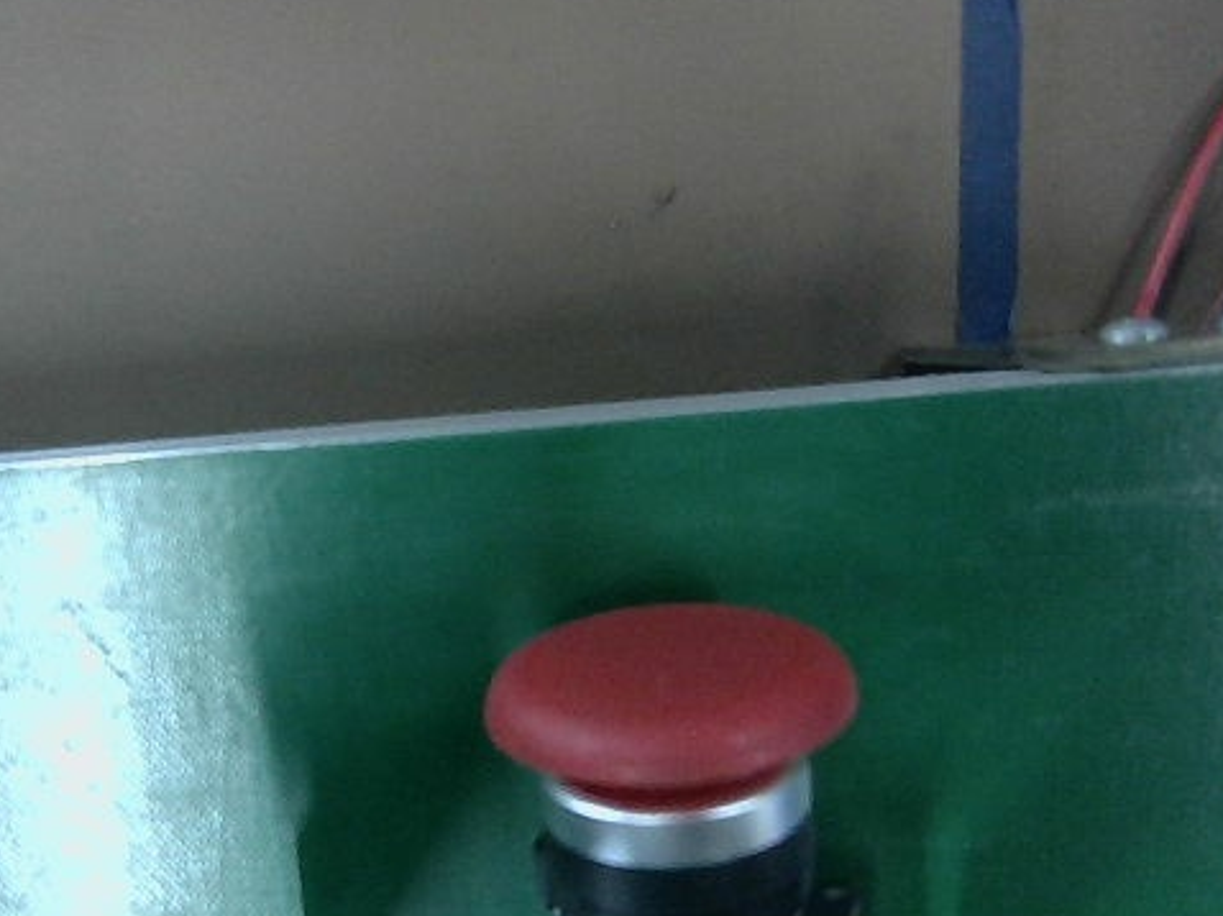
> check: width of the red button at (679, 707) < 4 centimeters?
Yes.
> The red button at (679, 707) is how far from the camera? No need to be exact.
From the lens, the red button at (679, 707) is about 13 centimeters away.
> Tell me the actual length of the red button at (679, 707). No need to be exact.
From one end to the other, the red button at (679, 707) is roughly 4 centimeters.
